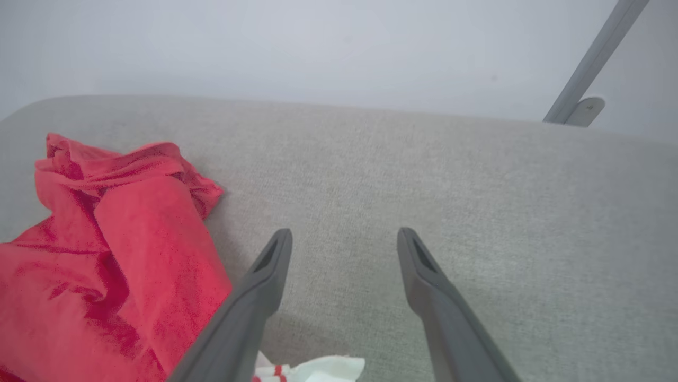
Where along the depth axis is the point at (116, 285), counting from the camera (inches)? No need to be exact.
approx. 8 in

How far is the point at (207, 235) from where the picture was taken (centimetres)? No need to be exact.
approx. 20 cm

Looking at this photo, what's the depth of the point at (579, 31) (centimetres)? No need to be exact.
approx. 32 cm

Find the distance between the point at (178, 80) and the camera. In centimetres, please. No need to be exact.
approx. 52 cm

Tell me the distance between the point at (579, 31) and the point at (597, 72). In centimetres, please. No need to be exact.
approx. 13 cm

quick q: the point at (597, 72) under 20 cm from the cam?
no

